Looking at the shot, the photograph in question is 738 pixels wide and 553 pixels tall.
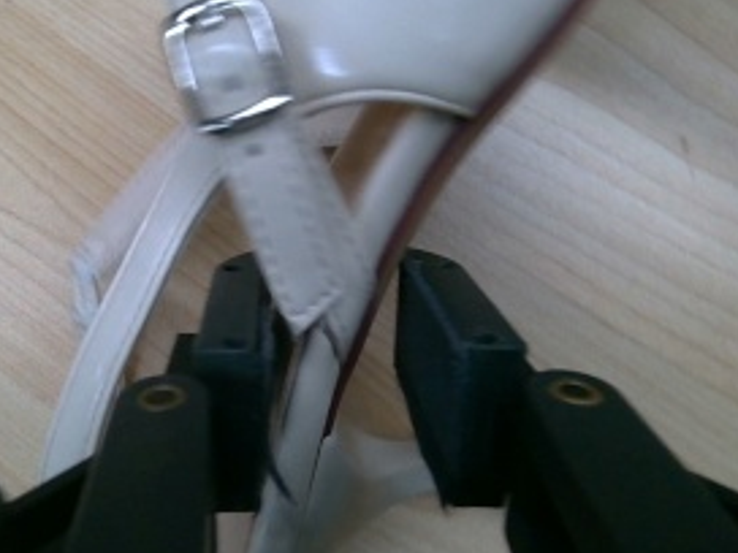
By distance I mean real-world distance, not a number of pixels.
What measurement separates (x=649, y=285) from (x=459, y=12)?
94mm

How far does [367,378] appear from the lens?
145 millimetres

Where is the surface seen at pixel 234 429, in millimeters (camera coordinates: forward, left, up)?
(71, 17, -19)

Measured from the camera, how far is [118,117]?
0.141 meters

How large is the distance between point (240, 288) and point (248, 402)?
2.0 cm

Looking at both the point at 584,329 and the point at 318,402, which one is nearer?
the point at 318,402

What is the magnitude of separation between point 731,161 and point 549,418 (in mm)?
119

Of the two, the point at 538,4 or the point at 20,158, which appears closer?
the point at 538,4

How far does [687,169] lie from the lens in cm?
15.4

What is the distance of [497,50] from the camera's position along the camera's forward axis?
0.292 ft

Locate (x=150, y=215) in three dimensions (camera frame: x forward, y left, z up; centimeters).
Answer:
(9.3, 3.6, 1.0)

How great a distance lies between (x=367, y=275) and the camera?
9.1 cm

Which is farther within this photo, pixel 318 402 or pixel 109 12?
pixel 109 12

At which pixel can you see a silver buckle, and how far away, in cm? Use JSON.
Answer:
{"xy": [226, 58], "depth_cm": 7.5}

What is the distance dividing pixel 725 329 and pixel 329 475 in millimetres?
108

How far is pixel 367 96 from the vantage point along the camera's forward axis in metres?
0.083

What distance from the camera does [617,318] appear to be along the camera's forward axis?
0.495 ft

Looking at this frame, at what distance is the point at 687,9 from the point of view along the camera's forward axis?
15.6 centimetres
